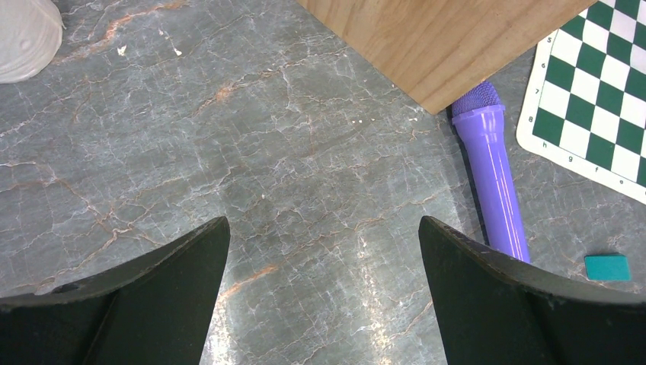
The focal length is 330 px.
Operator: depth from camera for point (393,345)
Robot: 30 centimeters
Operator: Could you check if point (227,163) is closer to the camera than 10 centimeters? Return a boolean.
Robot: false
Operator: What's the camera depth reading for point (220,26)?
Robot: 32 centimeters
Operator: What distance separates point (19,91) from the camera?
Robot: 27 centimeters
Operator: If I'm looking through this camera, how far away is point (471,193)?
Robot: 34 centimeters
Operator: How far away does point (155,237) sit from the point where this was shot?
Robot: 28 centimeters
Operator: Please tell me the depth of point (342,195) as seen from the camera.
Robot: 32 centimeters
